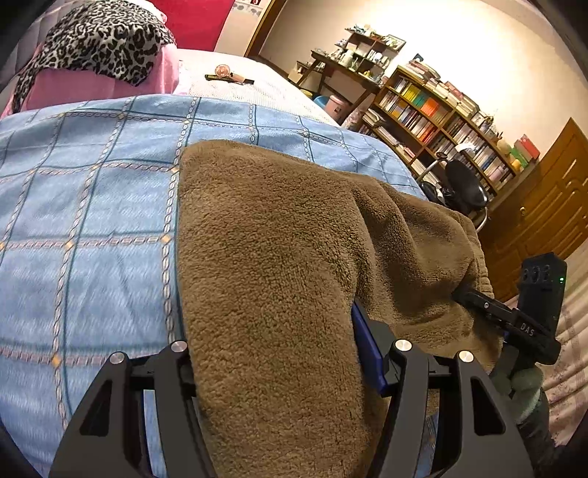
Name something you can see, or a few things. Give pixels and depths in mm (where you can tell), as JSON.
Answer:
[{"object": "blue checked bedspread", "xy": [92, 221]}, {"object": "brown fleece pants", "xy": [279, 235], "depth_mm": 98}]

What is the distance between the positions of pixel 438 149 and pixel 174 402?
7.712 feet

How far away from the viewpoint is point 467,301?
0.16 metres

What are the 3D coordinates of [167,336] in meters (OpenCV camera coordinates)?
(-0.114, 0.086, 0.173)

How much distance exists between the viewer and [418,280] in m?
0.15

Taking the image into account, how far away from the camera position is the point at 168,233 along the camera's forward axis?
0.769 ft

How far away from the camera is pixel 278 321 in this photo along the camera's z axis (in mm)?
80

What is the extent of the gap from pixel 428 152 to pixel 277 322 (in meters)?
2.30

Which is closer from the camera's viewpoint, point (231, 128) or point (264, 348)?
point (264, 348)

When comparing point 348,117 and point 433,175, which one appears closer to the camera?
point 433,175

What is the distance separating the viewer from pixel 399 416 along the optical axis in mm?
43

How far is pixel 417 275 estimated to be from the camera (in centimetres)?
14.6

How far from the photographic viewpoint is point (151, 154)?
0.28 meters

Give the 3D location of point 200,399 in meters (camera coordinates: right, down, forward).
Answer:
(-0.032, 0.056, 0.062)

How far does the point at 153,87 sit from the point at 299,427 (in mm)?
878

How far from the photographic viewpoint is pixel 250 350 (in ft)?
0.23

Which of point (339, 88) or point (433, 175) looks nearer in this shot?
point (433, 175)

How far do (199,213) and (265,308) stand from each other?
0.178ft
